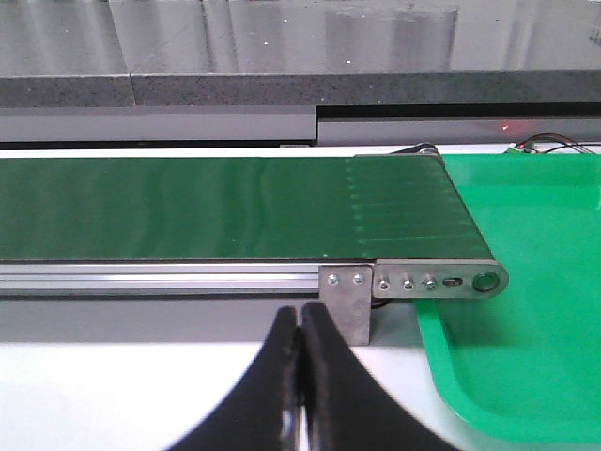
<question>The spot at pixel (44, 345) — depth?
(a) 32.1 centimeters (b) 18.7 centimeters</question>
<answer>(a) 32.1 centimeters</answer>
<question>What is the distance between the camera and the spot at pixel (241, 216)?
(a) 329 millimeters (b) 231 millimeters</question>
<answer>(a) 329 millimeters</answer>
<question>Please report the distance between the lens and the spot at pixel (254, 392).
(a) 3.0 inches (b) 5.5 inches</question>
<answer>(a) 3.0 inches</answer>
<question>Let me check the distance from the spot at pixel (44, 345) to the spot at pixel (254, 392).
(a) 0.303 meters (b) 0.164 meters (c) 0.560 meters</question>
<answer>(a) 0.303 meters</answer>
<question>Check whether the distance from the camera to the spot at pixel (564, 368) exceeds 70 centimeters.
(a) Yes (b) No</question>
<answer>(b) No</answer>
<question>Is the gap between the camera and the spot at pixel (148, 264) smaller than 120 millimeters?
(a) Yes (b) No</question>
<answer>(b) No</answer>
